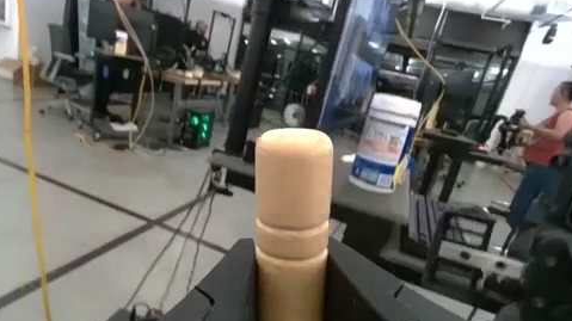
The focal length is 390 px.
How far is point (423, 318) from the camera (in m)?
0.061
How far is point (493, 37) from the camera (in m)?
4.456
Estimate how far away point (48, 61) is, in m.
5.221
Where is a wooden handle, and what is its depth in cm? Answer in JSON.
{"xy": [294, 149], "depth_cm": 8.3}
